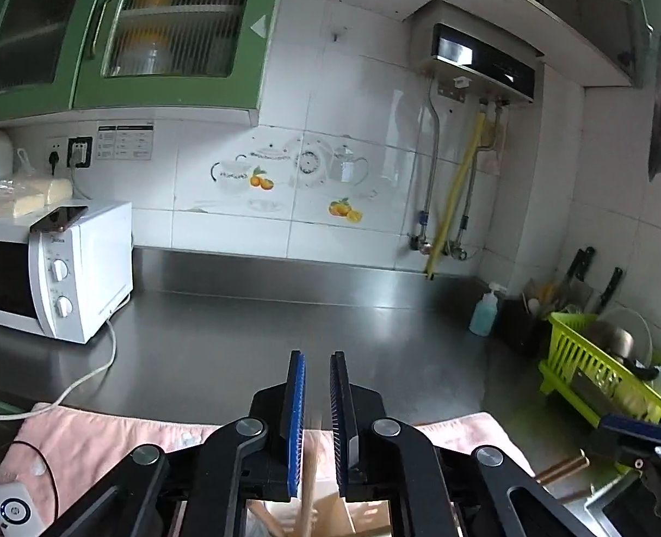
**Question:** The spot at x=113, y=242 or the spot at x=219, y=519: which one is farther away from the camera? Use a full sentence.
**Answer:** Comparing the spot at x=113, y=242 with the spot at x=219, y=519, the object at greater depth is the spot at x=113, y=242.

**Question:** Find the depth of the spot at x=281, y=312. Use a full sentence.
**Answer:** The z-distance from the camera to the spot at x=281, y=312 is 886 millimetres.

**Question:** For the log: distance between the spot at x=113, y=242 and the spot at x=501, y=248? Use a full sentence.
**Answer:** The distance from the spot at x=113, y=242 to the spot at x=501, y=248 is 1096 millimetres.

